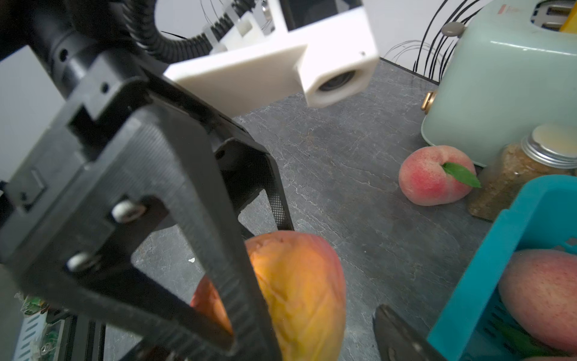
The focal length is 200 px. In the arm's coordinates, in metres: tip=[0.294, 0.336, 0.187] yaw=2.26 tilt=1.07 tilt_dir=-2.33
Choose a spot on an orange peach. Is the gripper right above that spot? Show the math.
Orange peach: at (427, 186)
Spot straight below the gripper: (283, 294)
Error right in the image: about 0.150 m
Error up in the image: about 0.121 m
Image right, in the arm's axes = (cos(yaw), sin(yaw)) = (cos(2.26), sin(2.26)) = (-0.636, 0.772)
Image up, in the arm's axes = (-sin(yaw), cos(yaw)) = (-0.772, -0.636)
Move = error right * image right + error up * image up = 0.150 * (-0.636, 0.772) + 0.121 * (-0.772, -0.636) = (-0.189, 0.039) m
Target = tip + move = (0.294, 0.336) + (-0.189, 0.039) = (0.105, 0.375) m
Length of the move = sqrt((-0.189)^2 + 0.039^2) = 0.193 m
Lined up (within 0.02 m)? 0.193 >= 0.02, so no
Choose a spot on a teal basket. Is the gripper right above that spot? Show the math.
Teal basket: at (481, 345)
Spot straight below the gripper: (283, 294)
Error right in the image: about 0.162 m
Error up in the image: about -0.025 m
Image right, in the arm's axes = (cos(yaw), sin(yaw)) = (cos(2.26), sin(2.26)) = (-0.636, 0.772)
Image up, in the arm's axes = (-sin(yaw), cos(yaw)) = (-0.772, -0.636)
Move = error right * image right + error up * image up = 0.162 * (-0.636, 0.772) + (-0.025) * (-0.772, -0.636) = (-0.084, 0.141) m
Target = tip + move = (0.294, 0.336) + (-0.084, 0.141) = (0.210, 0.477) m
Length of the move = sqrt((-0.084)^2 + 0.141^2) = 0.164 m
Lined up (within 0.02 m)? 0.164 >= 0.02, so no
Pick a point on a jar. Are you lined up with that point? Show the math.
Jar: at (493, 197)
Spot straight below the gripper: (283, 294)
Error right in the image: about 0.217 m
Error up in the image: about 0.105 m
Image right, in the arm's axes = (cos(yaw), sin(yaw)) = (cos(2.26), sin(2.26)) = (-0.636, 0.772)
Image up, in the arm's axes = (-sin(yaw), cos(yaw)) = (-0.772, -0.636)
Move = error right * image right + error up * image up = 0.217 * (-0.636, 0.772) + 0.105 * (-0.772, -0.636) = (-0.219, 0.101) m
Target = tip + move = (0.294, 0.336) + (-0.219, 0.101) = (0.075, 0.437) m
Length of the move = sqrt((-0.219)^2 + 0.101^2) = 0.241 m
Lined up (within 0.02 m)? 0.241 >= 0.02, so no
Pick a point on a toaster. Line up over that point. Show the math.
Toaster: at (508, 87)
Spot straight below the gripper: (283, 294)
Error right in the image: about 0.234 m
Error up in the image: about 0.192 m
Image right, in the arm's axes = (cos(yaw), sin(yaw)) = (cos(2.26), sin(2.26)) = (-0.636, 0.772)
Image up, in the arm's axes = (-sin(yaw), cos(yaw)) = (-0.772, -0.636)
Move = error right * image right + error up * image up = 0.234 * (-0.636, 0.772) + 0.192 * (-0.772, -0.636) = (-0.297, 0.059) m
Target = tip + move = (0.294, 0.336) + (-0.297, 0.059) = (-0.003, 0.395) m
Length of the move = sqrt((-0.297)^2 + 0.059^2) = 0.303 m
Lined up to begin with (within 0.02 m)? 0.303 >= 0.02, so no
